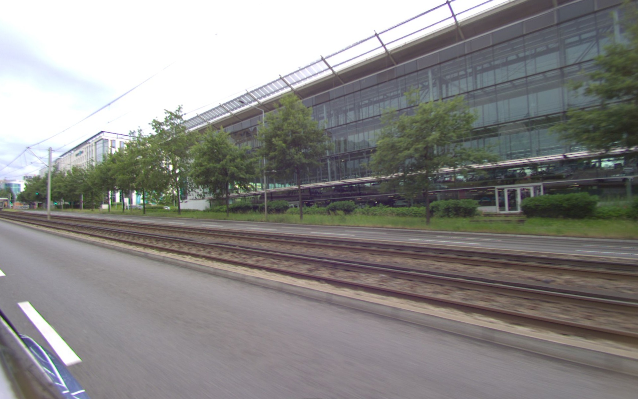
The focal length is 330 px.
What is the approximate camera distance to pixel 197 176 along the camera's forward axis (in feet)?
120

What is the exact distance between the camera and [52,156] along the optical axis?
116 ft

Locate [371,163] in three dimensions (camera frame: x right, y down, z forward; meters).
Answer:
(3.95, -2.36, 22.91)

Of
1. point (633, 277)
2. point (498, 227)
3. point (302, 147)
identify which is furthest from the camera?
point (302, 147)

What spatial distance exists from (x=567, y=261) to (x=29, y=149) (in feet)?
145

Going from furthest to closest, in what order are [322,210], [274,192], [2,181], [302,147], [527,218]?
[2,181] > [274,192] > [322,210] > [302,147] > [527,218]

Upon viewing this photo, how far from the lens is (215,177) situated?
38168 mm

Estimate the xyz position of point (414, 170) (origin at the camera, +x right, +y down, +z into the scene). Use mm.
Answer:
(6899, -1883, 22839)

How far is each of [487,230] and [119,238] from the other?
64.9 ft

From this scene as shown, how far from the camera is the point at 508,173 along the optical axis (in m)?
46.7

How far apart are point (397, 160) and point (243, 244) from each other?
12.8m

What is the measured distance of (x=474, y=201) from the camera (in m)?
26.9

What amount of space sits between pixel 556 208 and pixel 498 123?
457 inches

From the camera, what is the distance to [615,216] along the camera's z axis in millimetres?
20728

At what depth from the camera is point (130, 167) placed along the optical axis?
172 feet

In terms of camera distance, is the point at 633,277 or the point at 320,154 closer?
the point at 633,277

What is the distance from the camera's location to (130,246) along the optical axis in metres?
12.2

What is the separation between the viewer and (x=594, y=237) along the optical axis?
15.7 m

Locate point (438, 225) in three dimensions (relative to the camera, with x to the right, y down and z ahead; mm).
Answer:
(8082, 1750, 21575)

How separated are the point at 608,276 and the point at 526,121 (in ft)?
94.8

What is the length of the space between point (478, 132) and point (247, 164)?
2599cm

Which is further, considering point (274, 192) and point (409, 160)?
point (274, 192)

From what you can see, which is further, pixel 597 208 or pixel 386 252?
pixel 597 208
